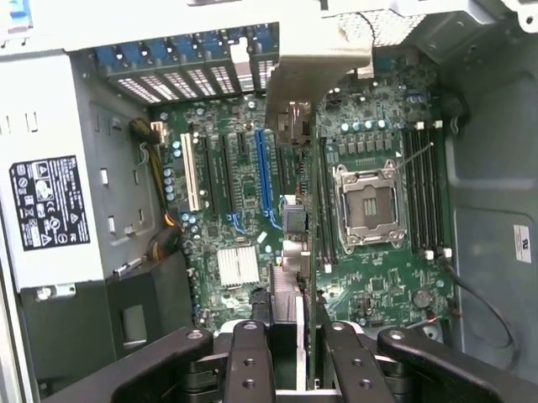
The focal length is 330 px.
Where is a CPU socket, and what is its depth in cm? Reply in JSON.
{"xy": [368, 209], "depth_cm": 37.6}
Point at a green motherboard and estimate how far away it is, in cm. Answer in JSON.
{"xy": [376, 122], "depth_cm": 37.1}
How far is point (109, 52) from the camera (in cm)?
25.2
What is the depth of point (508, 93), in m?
0.265
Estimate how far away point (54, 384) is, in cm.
25.0
